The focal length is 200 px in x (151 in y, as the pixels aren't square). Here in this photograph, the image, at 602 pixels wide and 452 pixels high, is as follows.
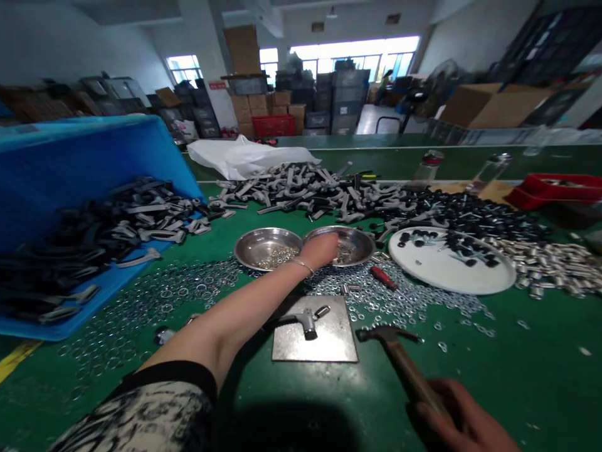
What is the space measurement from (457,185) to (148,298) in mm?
1225

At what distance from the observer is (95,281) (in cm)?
45.1

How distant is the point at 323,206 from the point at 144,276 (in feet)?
2.041

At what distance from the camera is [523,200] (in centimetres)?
75.0

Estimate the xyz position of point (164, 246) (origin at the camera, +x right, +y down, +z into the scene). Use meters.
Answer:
(-0.429, 0.088, 0.582)

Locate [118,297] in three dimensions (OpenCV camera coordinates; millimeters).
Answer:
(-440, 231, 432)

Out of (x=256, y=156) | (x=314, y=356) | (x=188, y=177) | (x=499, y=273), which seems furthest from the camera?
(x=256, y=156)

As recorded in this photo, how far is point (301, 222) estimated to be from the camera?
711 millimetres

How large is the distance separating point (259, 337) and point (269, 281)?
176 millimetres

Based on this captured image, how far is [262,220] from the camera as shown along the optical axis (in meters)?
0.717

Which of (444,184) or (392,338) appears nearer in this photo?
(392,338)

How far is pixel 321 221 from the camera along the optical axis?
724 millimetres

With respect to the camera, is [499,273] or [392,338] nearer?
[392,338]

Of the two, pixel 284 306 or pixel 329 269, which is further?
pixel 329 269

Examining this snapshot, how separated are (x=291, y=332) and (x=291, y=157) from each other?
1005 millimetres

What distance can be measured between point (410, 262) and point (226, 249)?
20.41 inches

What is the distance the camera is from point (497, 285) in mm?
470

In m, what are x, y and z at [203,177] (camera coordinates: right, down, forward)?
(-0.634, -0.418, 1.251)

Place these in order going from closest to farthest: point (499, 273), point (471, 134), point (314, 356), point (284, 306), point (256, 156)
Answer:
point (314, 356)
point (284, 306)
point (499, 273)
point (256, 156)
point (471, 134)

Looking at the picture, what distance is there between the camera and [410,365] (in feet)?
1.010

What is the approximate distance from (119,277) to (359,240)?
2.138ft

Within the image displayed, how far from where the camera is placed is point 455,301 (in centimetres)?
43.5

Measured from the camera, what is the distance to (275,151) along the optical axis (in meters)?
0.971
